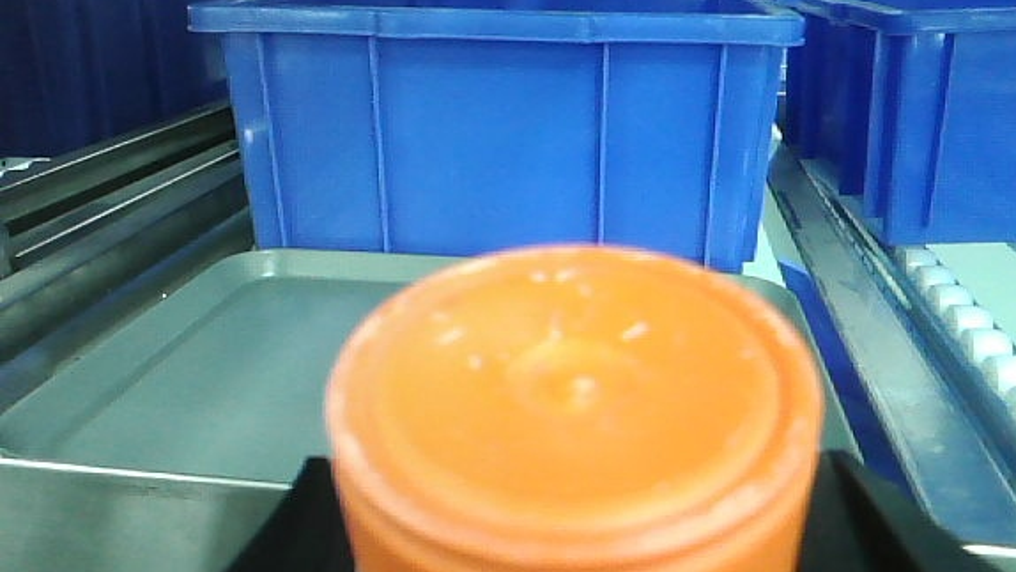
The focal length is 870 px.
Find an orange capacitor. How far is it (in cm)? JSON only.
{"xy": [576, 411], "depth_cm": 7.8}
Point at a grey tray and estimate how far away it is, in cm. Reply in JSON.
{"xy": [179, 358], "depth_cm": 46.2}
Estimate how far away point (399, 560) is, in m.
0.069
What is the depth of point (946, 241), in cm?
68.1
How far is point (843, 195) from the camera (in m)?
0.753
